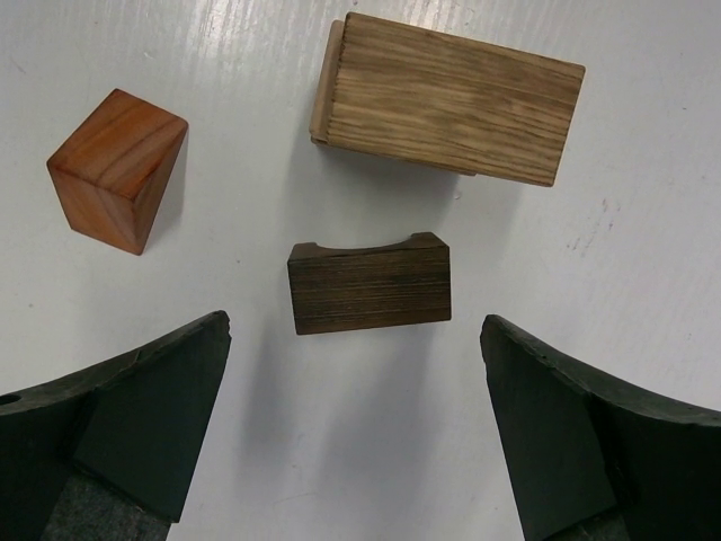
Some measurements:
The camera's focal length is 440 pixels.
Would the reddish wedge be right of centre in a horizontally flipped copy of this image? Return JSON.
=> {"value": "yes"}
Supposing the image were spun a quarter turn twice, would the dark arch block at 370,282 lie to the right or left of the reddish wedge? Return JSON.
=> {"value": "left"}
